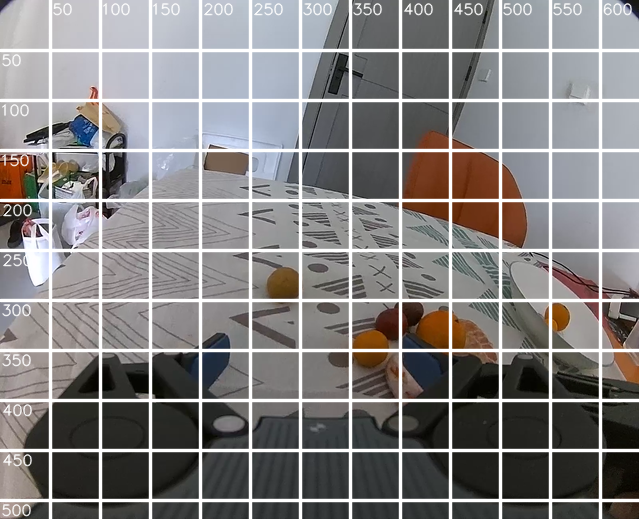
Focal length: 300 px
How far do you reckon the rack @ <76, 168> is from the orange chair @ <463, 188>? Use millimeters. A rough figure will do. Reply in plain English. The distance from the rack @ <76, 168> to the orange chair @ <463, 188> is 1795 millimetres.
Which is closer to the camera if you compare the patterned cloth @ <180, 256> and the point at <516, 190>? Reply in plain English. Comparing how far the patterned cloth @ <180, 256> and the point at <516, 190> are from the camera, the nearer is the patterned cloth @ <180, 256>.
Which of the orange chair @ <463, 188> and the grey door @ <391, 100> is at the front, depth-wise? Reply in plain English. Out of the orange chair @ <463, 188> and the grey door @ <391, 100>, closest to the camera is the orange chair.
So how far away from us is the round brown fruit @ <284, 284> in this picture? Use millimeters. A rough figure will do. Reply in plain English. The image puts the round brown fruit @ <284, 284> at a depth of 218 millimetres.
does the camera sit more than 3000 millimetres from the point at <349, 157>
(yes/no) no
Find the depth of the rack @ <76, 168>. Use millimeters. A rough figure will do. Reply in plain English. Relative to the camera, the rack @ <76, 168> sits at a depth of 1149 millimetres.
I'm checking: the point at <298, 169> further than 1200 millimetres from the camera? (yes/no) yes
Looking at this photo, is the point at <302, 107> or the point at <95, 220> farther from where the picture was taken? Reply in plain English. Comparing the point at <95, 220> and the point at <302, 107>, the more distant object is the point at <302, 107>.
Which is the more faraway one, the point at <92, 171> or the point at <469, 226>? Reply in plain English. When the point at <92, 171> and the point at <469, 226> are compared by camera distance, the farther is the point at <92, 171>.
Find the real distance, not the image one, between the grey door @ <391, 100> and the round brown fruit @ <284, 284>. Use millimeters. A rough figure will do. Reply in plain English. Taking depth into account, the grey door @ <391, 100> and the round brown fruit @ <284, 284> are 1591 millimetres apart.
